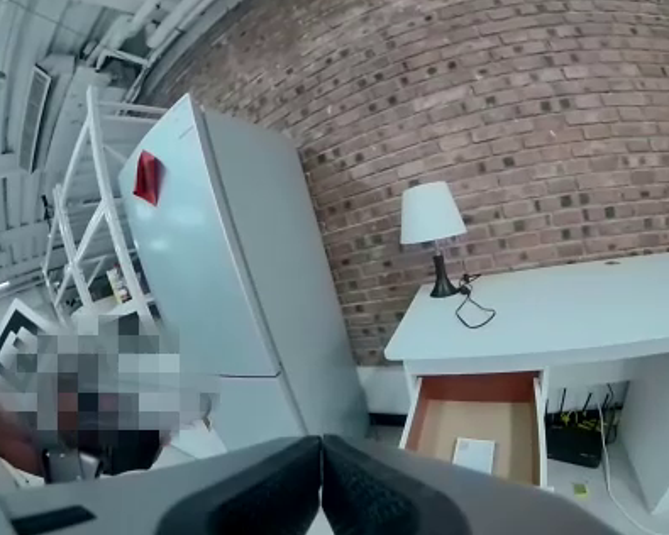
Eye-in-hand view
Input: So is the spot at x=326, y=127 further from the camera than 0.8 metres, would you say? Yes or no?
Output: Yes.
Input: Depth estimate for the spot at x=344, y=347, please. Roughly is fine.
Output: 1.16 metres.
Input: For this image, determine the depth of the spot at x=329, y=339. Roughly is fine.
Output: 1.05 metres.
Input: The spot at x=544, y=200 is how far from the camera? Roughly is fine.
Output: 0.83 metres.
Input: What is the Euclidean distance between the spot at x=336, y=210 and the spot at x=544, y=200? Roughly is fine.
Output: 0.86 metres.
